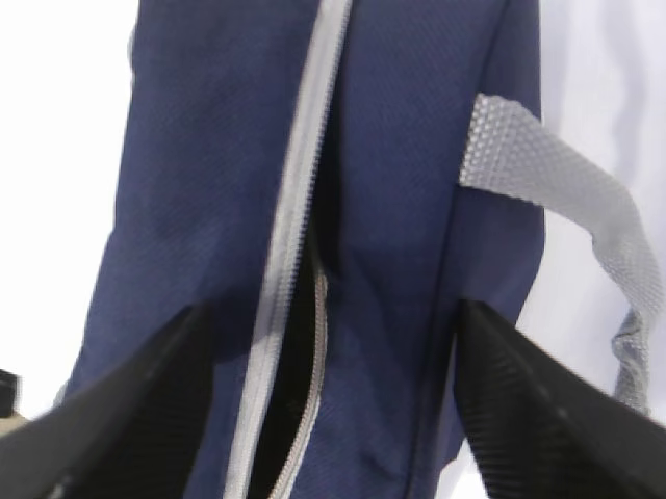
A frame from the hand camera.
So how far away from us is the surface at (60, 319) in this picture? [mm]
Around 407 millimeters
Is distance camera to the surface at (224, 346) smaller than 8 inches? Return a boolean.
True
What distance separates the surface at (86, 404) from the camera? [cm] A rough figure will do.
Around 8 centimeters
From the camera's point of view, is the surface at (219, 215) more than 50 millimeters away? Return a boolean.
True
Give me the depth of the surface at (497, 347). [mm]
Around 96 millimeters
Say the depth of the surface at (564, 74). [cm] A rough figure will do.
Around 30 centimeters
